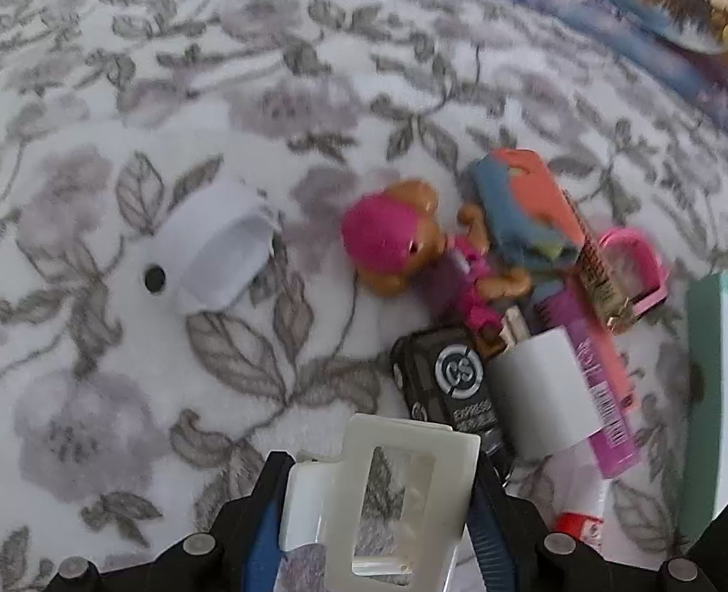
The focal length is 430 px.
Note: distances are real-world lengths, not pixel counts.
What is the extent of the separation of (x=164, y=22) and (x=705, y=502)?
1.491ft

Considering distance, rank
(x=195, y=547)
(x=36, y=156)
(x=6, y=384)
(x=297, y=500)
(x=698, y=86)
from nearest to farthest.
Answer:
1. (x=195, y=547)
2. (x=297, y=500)
3. (x=6, y=384)
4. (x=36, y=156)
5. (x=698, y=86)

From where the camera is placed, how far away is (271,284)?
18.3 cm

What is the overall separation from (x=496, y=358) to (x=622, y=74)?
33.7 centimetres

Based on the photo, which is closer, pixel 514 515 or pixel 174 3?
pixel 514 515

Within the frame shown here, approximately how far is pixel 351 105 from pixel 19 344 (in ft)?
0.70

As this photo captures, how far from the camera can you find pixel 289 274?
7.32 inches

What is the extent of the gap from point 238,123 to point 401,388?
162 millimetres

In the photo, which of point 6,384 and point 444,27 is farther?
point 444,27

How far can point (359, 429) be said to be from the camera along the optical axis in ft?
0.36

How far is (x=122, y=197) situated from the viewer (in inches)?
7.43

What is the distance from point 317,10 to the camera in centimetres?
27.0

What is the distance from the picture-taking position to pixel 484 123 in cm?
24.1

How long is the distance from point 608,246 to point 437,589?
0.683 feet

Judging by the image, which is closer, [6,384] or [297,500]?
[297,500]

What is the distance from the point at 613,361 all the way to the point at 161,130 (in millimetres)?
257

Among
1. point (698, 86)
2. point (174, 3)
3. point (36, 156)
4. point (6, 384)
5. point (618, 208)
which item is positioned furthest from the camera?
point (698, 86)

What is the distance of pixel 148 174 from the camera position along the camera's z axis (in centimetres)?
19.6

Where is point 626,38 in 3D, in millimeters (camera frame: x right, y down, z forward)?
(250, -264, 311)

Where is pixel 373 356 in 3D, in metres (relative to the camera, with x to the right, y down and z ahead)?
(0.004, 0.025, 0.177)

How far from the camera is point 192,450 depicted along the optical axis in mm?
151

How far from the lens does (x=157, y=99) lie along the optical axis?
8.54 inches

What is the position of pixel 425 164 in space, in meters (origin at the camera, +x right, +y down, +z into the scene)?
(0.032, -0.070, 0.221)
